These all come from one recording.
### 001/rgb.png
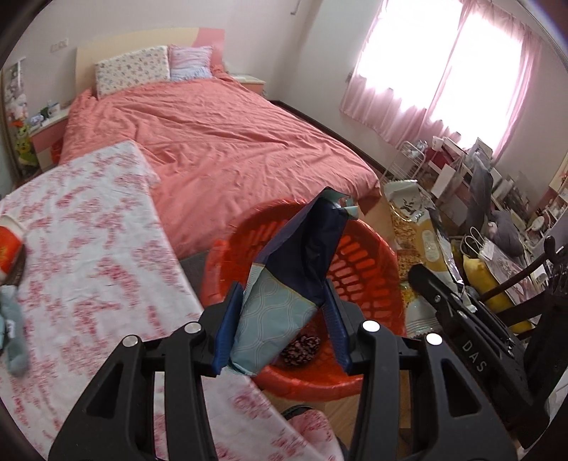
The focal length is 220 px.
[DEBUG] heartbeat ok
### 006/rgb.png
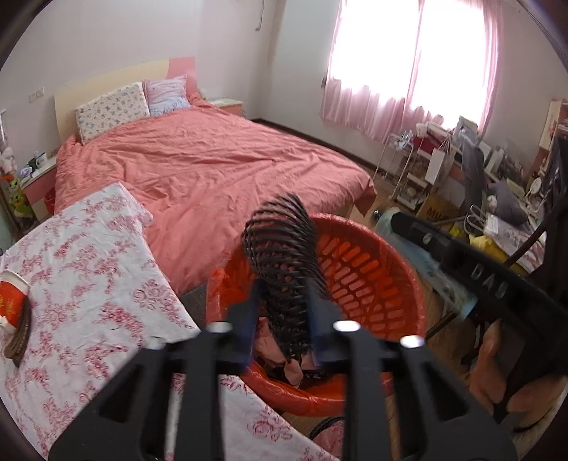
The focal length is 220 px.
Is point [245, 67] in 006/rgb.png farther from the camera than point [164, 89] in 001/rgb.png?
Yes
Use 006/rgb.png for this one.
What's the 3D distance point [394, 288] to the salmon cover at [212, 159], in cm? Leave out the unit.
95.5
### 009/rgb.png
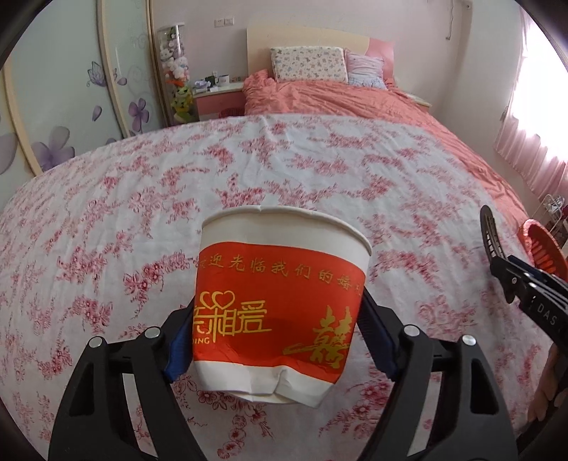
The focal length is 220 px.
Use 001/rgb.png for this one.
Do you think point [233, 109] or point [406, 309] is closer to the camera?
point [406, 309]
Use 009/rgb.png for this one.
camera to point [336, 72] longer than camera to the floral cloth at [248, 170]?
Yes
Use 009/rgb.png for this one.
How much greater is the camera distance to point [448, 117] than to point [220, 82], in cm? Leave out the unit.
46.4
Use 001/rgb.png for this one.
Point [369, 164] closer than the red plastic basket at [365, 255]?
No
